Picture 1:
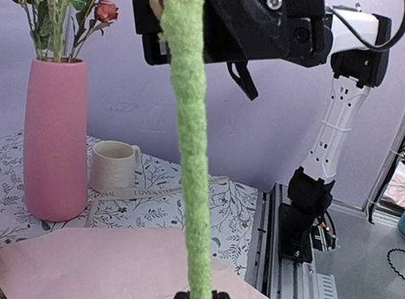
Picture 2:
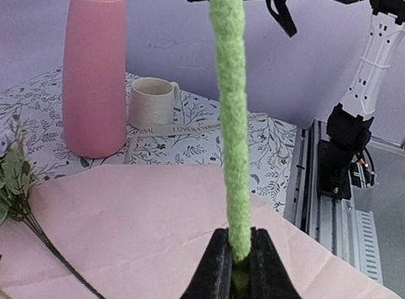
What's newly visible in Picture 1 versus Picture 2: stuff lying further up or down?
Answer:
up
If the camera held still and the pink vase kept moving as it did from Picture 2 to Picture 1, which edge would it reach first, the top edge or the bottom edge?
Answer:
the bottom edge
